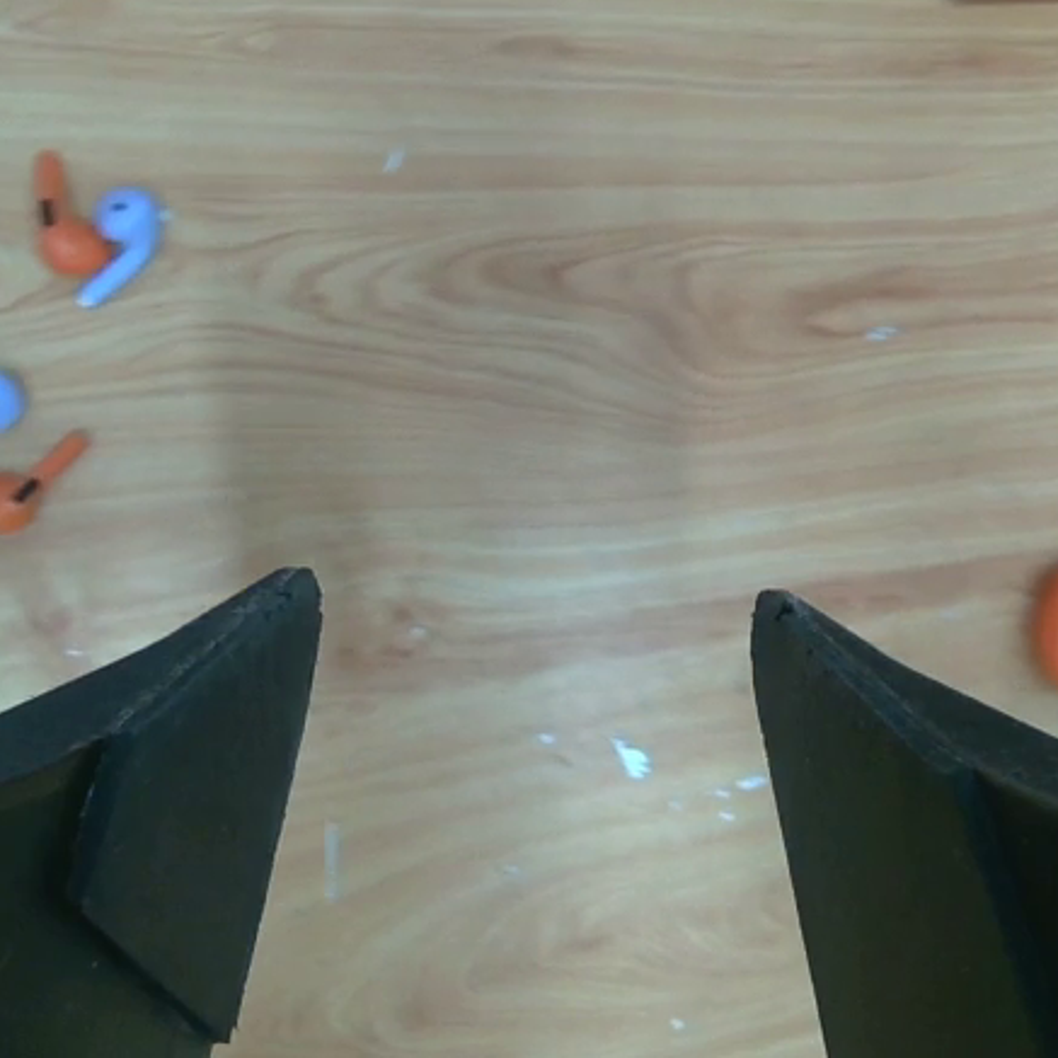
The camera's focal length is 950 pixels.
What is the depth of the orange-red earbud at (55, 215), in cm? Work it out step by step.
Physical span ≈ 2.8 cm
Edges: (35, 178), (89, 275)
Span in the image = √((89 - 35)² + (275 - 178)²) = 111 px
Distance = focal length × physical span / span in the image = 950 × 2.8 / 111 = 24.0 cm
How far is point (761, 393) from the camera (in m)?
0.30
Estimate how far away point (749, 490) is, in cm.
30.0
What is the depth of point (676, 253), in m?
0.29
